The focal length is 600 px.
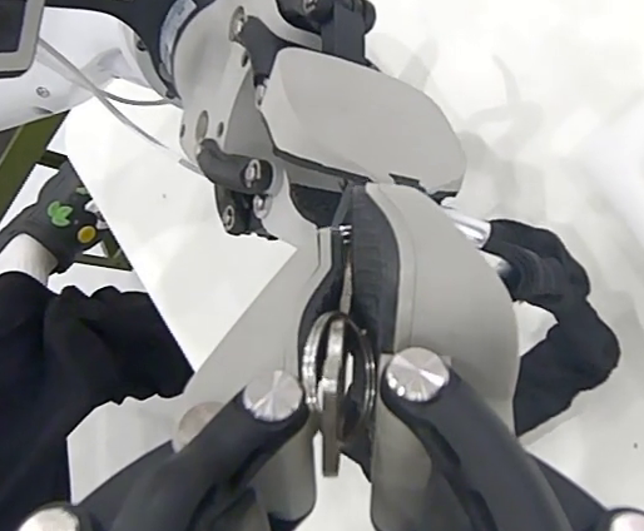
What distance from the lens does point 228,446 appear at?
81 millimetres

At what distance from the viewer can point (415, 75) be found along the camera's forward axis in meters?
0.35

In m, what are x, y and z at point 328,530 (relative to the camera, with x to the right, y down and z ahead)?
(0.003, 0.157, 0.366)

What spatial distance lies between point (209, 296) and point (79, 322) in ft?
0.91

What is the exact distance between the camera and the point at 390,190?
4.49 inches

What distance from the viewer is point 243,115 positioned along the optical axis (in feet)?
0.64

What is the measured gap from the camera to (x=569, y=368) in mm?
253

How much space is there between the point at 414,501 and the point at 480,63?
0.29 meters

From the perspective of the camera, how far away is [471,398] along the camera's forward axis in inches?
3.17

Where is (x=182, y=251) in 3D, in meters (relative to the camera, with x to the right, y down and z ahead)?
(-0.112, -0.013, 0.484)

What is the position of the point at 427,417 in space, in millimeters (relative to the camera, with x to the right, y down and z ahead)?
(13, 20, 79)

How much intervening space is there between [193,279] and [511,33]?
0.958 ft

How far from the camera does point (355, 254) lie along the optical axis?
117 millimetres

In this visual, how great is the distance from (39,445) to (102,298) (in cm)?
20.5

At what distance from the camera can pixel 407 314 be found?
95 mm

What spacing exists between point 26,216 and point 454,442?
2.850ft

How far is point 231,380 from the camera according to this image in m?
0.10

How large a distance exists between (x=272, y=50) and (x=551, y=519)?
0.15 m
